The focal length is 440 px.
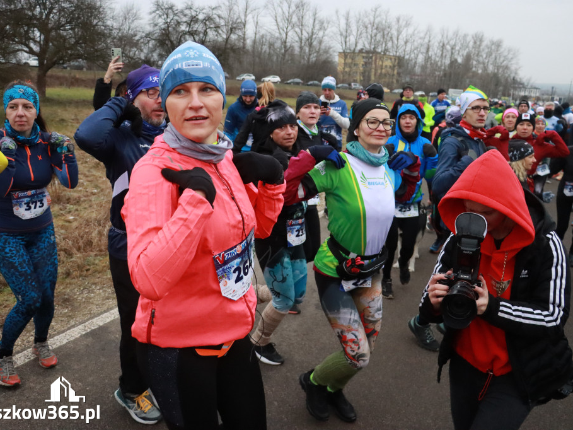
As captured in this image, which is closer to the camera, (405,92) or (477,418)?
(477,418)

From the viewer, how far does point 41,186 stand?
3.34 metres

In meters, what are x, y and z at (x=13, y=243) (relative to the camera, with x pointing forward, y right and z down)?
(3.18, -1.99, 0.21)

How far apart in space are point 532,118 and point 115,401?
265 inches

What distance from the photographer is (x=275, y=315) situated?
12.0 feet

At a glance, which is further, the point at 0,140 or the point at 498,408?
the point at 0,140

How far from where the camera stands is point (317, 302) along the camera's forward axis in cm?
496

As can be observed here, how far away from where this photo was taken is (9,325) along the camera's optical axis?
324 cm

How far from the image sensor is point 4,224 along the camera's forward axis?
316cm

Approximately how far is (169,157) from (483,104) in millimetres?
3631

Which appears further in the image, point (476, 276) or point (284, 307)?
point (284, 307)

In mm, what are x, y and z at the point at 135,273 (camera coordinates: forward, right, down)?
(1462, -504, 197)

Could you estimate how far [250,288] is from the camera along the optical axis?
201 cm

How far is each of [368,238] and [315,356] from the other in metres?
1.49

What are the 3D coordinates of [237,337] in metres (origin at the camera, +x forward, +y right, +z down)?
(1.88, -0.21, 0.53)

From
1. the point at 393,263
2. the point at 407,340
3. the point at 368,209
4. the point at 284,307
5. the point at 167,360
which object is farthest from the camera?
the point at 393,263

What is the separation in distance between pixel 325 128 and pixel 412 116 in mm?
2934

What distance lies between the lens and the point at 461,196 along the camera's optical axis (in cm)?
202

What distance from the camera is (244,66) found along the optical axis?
181ft

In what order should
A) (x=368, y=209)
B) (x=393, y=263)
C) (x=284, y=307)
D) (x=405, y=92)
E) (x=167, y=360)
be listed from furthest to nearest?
(x=405, y=92) → (x=393, y=263) → (x=284, y=307) → (x=368, y=209) → (x=167, y=360)

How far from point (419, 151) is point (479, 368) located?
140 inches

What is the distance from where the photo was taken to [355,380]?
11.9ft

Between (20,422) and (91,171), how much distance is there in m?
7.60
